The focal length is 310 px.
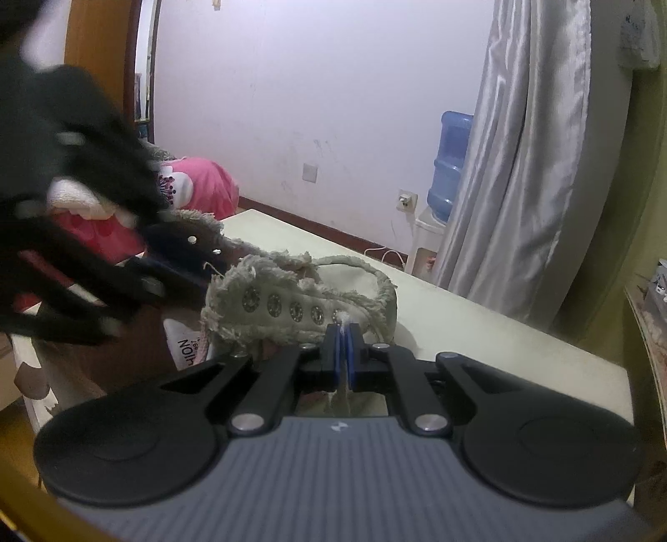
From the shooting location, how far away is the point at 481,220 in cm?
81.8

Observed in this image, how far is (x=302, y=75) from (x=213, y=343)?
5.156 ft

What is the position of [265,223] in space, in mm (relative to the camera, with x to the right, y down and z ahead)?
(-107, -55, 444)

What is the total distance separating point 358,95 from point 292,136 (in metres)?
0.444

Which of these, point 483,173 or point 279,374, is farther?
point 483,173

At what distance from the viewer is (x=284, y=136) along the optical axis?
1557 millimetres

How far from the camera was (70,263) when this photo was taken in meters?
0.075

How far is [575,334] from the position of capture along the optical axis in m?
0.779

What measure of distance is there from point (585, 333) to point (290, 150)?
1561 millimetres

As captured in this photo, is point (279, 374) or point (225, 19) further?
point (225, 19)

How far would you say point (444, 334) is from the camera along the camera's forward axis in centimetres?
27.9

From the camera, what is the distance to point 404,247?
145.1 centimetres

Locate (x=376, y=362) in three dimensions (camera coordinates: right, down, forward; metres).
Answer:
(0.012, 0.033, 0.098)

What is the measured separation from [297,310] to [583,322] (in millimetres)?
1019

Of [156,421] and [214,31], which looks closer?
[156,421]

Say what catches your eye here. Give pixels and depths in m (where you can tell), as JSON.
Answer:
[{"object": "beige canvas shoe", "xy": [292, 292]}, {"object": "white lace", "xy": [343, 388]}, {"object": "blue water bottle", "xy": [452, 163]}, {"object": "cream table", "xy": [480, 325], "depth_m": 0.294}]

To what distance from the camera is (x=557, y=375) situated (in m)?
0.233

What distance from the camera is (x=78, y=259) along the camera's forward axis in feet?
0.257
